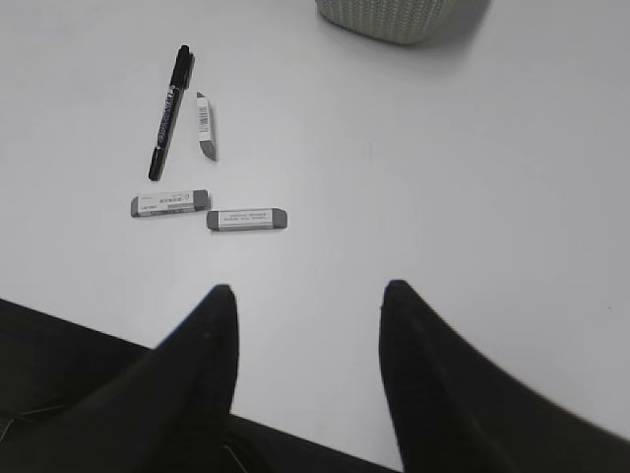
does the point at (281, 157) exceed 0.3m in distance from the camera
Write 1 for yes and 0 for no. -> 1
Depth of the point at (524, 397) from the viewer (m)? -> 0.073m.
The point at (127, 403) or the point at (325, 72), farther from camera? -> The point at (325, 72).
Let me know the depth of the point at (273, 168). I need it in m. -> 0.419m.
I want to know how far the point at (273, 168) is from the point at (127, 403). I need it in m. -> 0.355m.
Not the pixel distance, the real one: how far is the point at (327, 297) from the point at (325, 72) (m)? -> 0.214m.
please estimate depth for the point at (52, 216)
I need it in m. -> 0.402m.
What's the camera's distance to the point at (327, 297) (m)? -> 0.378m.
